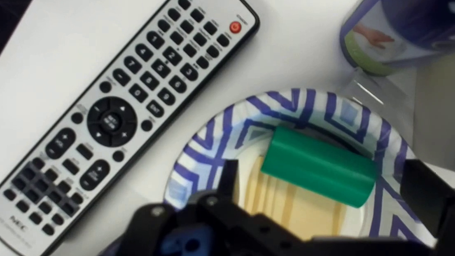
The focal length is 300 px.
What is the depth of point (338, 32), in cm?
19.6
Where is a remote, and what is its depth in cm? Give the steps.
Pixel: (204, 22)
Edge pixels: (87, 87), (149, 144)
Size in the image = √((149 - 87)² + (144 - 87)²) = 84 px
Physical size ≈ 4.9 cm
Depth = focal length × physical size / size in the image = 300 × 4.9 / 84 = 17.5 cm
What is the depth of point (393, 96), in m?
0.199
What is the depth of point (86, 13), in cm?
19.6
